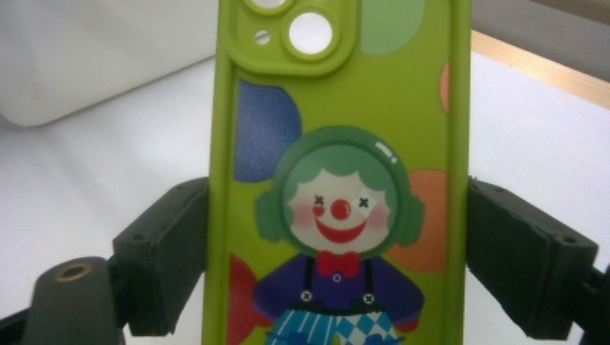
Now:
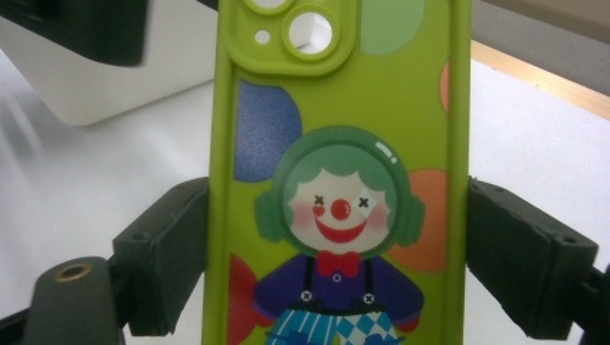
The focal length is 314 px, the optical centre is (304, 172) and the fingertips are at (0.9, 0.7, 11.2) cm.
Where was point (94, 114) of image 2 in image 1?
[49, 112]
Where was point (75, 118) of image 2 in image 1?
[28, 117]
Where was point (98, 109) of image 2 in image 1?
[52, 108]
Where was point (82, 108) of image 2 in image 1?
[33, 107]
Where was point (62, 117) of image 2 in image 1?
[13, 116]
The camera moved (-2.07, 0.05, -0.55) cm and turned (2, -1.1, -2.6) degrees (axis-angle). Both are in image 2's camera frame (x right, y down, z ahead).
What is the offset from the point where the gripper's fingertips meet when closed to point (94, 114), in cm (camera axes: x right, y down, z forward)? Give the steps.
Same point in image 1: (49, 112)
Lens distortion: small
Without the rotation = (49, 112) rotated by (-2, 1.1, 2.6) degrees = (63, 113)
Parallax in x = 63 - 94 = -31 px
Pixels from centre = 63 - 304 = -241 px
Depth = (focal length × move right - pixels from centre × move ahead) / parallax = (314 × (-2.07) - (-241) × (-0.55)) / (-31) = (-649.98 - 132.55) / (-31) = -782.53 / (-31) = 25.2 cm
Right of the camera ≈ -17.0 cm
Down from the camera ≈ -4.7 cm
From the fingertips = (right, down, depth) - fingertips = (-17.0, -4.7, 25.2) - (0.9, 0.7, 11.2) = (-17.9, -5.4, 14.0) cm
Between the fingers? no
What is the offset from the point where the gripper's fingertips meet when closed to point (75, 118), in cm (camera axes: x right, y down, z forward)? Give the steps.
Same point in image 1: (28, 117)
Lens distortion: small
Without the rotation = (28, 117) rotated by (-2, 1.1, 2.6) degrees = (43, 117)
Parallax in x = 43 - 75 = -32 px
Pixels from centre = 43 - 304 = -261 px
Depth = (focal length × move right - pixels from centre × move ahead) / parallax = (314 × (-2.07) - (-261) × (-0.55)) / (-32) = (-649.98 - 143.55) / (-32) = -793.53 / (-32) = 24.8 cm
Right of the camera ≈ -18.3 cm
Down from the camera ≈ -4.3 cm
From the fingertips = (right, down, depth) - fingertips = (-18.3, -4.3, 24.8) - (0.9, 0.7, 11.2) = (-19.2, -5.0, 13.6) cm
Between the fingers? no
